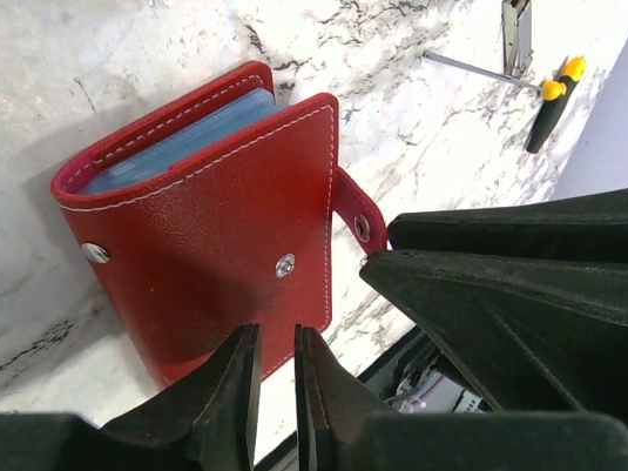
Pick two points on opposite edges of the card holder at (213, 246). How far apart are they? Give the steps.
Actual span ≈ 8.1 cm
Opposite edges: (109, 297), (344, 173)
Apparent span = √((344 - 109)² + (297 - 173)²) = 266 px
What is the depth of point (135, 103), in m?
0.112
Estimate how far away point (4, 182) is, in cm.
9.8
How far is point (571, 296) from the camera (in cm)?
10.9
